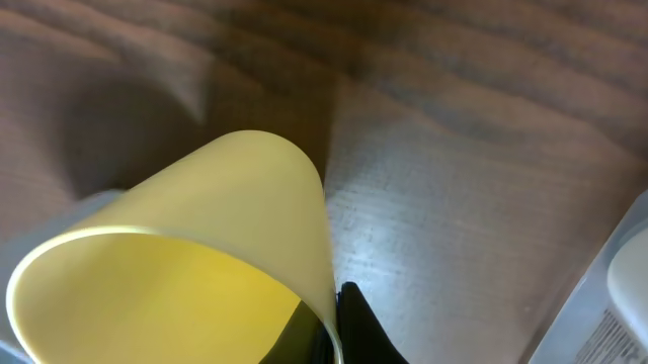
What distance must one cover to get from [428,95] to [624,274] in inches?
4.93

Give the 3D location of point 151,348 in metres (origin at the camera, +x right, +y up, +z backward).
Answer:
(-0.056, -0.053, -0.104)

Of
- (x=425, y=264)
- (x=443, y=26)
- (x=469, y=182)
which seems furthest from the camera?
(x=425, y=264)

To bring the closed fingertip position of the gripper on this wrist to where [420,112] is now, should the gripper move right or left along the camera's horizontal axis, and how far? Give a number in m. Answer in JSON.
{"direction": "right", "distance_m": 0.038}

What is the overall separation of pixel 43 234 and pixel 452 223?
0.716 ft

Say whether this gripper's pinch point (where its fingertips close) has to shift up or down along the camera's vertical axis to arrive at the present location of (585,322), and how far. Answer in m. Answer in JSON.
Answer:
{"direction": "down", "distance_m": 0.039}

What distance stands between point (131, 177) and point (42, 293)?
0.083 m

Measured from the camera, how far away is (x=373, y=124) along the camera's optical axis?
133 mm

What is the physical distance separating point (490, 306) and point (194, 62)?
183 mm

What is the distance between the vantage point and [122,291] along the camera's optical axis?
4.10 inches

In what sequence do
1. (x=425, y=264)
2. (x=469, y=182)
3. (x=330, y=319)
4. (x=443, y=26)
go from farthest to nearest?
(x=425, y=264) > (x=469, y=182) > (x=443, y=26) > (x=330, y=319)

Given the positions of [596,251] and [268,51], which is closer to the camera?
[268,51]

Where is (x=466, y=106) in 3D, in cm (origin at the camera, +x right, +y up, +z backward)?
(5.4, 2.9, -12.6)

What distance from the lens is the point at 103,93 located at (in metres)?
0.140

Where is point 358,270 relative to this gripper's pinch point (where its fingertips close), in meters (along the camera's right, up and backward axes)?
(0.018, -0.011, -0.074)

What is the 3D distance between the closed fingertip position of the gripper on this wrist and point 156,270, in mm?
64

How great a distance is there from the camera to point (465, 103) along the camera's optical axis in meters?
0.126

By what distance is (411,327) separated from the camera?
18.4 cm

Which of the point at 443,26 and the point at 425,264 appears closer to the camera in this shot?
the point at 443,26

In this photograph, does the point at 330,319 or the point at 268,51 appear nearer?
the point at 330,319

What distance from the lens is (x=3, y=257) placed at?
0.193m

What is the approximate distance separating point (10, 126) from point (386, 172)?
0.175 m

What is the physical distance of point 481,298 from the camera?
169 millimetres

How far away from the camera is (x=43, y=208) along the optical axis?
0.567ft

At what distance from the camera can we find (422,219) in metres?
0.151

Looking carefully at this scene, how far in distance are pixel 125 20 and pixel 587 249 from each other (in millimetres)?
219

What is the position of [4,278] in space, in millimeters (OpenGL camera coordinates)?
(-200, -60, -202)
